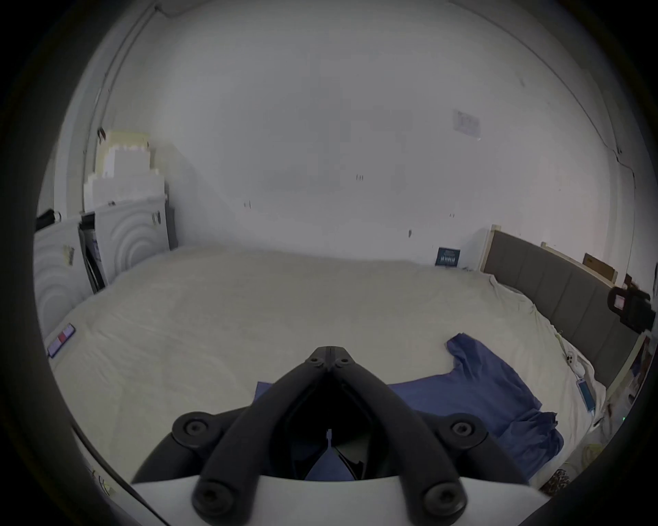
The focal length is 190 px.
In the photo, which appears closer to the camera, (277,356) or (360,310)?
(277,356)

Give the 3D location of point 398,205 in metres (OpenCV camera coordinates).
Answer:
(0.399, -0.335, 1.045)

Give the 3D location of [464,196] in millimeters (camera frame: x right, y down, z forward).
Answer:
(859, -431, 993)

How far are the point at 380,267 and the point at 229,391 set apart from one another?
86.4 cm

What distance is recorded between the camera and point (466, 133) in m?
0.843

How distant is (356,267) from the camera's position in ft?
3.127

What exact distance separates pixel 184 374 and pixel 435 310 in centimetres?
76.7

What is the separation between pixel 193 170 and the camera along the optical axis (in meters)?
0.992

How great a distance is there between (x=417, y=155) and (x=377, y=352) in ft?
3.449

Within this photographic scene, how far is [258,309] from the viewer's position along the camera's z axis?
1.805ft

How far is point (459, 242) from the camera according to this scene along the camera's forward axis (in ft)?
3.607

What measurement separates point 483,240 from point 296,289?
128.7 centimetres

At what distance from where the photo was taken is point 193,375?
0.973 feet

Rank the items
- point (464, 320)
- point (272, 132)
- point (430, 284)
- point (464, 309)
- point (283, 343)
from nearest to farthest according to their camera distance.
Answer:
1. point (283, 343)
2. point (464, 320)
3. point (464, 309)
4. point (430, 284)
5. point (272, 132)

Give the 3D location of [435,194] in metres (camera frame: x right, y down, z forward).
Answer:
(0.631, -0.416, 1.006)

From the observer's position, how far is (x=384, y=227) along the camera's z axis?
3.583 feet

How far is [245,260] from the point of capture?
90.0 cm

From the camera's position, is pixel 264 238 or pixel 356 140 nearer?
pixel 356 140

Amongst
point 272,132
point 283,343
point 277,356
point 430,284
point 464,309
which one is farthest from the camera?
point 272,132

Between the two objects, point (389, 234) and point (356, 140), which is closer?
point (356, 140)

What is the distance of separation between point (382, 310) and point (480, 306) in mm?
459

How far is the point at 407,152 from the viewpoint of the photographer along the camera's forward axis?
0.933 meters

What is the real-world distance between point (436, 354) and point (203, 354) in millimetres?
578
